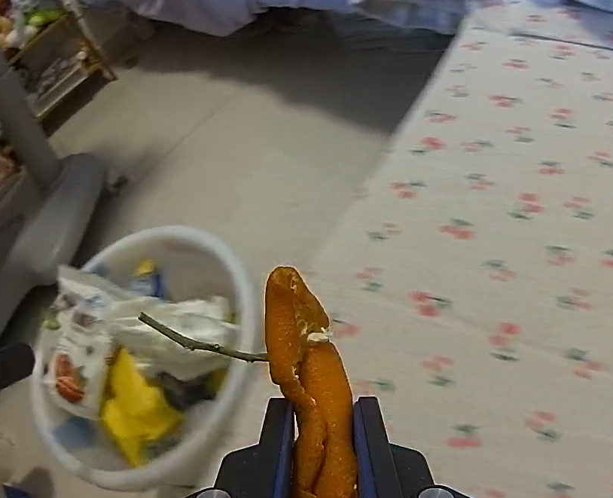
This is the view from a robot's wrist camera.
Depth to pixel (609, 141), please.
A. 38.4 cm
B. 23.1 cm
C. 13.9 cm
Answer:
B.
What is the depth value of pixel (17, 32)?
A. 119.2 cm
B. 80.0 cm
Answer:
A.
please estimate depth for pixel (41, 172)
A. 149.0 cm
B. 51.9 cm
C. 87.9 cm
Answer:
C.
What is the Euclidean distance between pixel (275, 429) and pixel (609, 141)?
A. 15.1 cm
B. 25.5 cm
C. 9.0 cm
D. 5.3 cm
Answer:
B.
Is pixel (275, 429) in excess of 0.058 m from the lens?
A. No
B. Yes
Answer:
B.
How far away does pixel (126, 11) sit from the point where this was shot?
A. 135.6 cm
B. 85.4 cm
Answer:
A.
